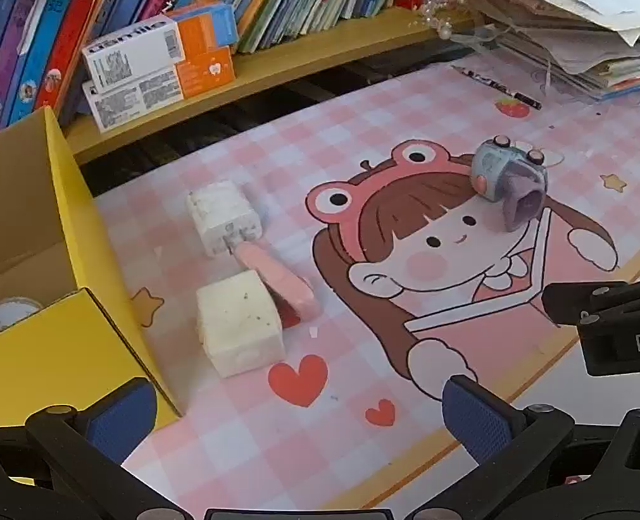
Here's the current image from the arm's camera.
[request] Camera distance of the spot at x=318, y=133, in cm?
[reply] 43.7 cm.
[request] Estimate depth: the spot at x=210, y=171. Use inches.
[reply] 16.1 in.
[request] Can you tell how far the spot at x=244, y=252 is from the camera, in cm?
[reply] 30.4 cm.
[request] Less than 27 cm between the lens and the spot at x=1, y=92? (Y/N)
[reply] N.
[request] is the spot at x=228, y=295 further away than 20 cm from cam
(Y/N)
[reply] Y.
